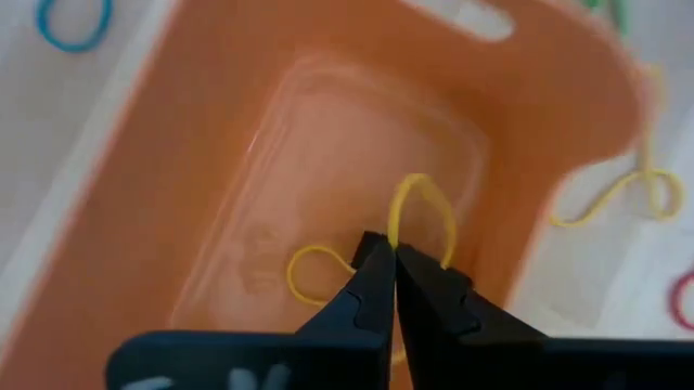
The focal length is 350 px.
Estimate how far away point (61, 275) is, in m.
0.097
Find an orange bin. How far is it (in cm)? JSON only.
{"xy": [309, 98], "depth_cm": 17.4}
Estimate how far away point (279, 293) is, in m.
0.172
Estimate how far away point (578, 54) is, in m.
0.113
